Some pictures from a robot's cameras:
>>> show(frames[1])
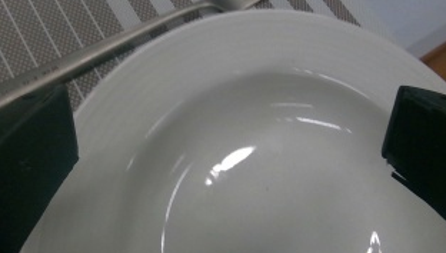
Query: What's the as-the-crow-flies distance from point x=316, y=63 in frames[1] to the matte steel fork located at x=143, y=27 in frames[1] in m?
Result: They're about 0.097 m apart.
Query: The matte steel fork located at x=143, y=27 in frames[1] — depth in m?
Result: It's about 0.174 m away.
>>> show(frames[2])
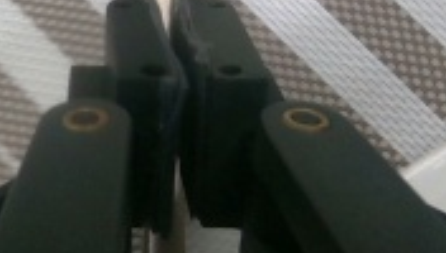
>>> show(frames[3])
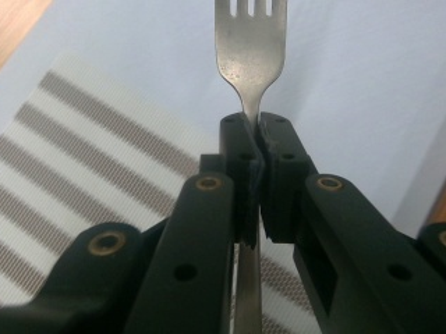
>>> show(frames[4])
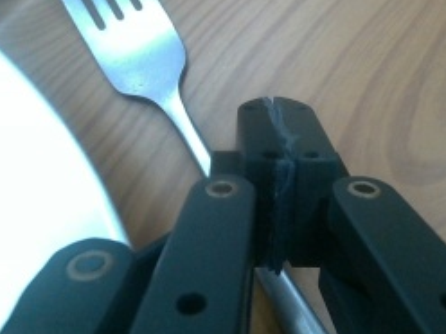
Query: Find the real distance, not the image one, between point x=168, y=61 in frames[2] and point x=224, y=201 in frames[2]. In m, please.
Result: The distance is about 0.024 m.
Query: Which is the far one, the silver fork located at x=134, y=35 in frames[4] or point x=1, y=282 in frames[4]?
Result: The silver fork located at x=134, y=35 in frames[4] is deeper.
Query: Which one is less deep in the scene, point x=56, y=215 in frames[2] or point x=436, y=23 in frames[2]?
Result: That would be point x=56, y=215 in frames[2].
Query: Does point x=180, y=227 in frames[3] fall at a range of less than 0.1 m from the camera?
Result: Yes
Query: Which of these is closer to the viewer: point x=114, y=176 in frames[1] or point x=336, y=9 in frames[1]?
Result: Point x=114, y=176 in frames[1], I think.
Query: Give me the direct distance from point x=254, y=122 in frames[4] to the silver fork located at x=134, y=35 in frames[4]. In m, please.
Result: Roughly 0.044 m in a straight line.
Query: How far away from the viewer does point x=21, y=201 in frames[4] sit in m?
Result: Point x=21, y=201 in frames[4] sits about 0.081 m away.
